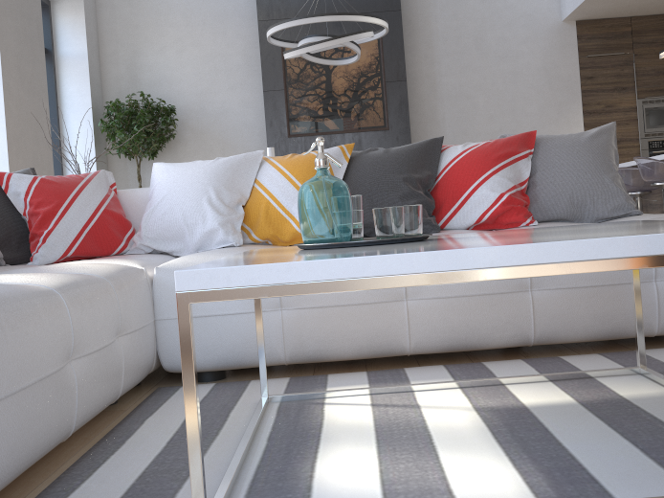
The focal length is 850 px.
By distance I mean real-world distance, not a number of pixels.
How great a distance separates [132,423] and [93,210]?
138 cm

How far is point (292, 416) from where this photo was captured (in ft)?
7.24

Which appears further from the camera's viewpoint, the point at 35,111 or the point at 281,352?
the point at 35,111

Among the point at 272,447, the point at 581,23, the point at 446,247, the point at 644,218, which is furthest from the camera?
the point at 581,23

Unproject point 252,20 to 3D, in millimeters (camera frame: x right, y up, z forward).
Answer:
(-861, 2462, 9103)

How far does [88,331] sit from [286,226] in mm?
1401

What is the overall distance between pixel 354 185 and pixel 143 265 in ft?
3.24

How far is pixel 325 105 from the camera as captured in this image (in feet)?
28.8

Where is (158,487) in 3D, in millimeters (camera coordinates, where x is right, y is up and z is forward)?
(-338, -465, 1677)

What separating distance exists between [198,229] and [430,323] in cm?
109

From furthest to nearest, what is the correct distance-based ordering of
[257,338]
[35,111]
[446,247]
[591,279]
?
[35,111]
[591,279]
[257,338]
[446,247]

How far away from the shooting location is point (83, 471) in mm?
1844

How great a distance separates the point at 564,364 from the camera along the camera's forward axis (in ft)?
8.61

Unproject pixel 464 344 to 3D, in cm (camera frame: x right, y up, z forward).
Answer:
(44, -31, 280)

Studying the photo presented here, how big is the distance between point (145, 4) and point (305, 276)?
847 centimetres

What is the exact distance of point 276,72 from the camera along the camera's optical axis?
880cm

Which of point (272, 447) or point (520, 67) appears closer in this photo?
point (272, 447)

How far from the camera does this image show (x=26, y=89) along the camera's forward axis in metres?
6.89

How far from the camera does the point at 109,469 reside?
1.84m

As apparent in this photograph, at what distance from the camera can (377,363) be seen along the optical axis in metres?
3.00

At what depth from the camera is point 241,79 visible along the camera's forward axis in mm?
9119

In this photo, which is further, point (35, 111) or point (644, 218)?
point (35, 111)

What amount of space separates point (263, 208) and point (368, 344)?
88 cm
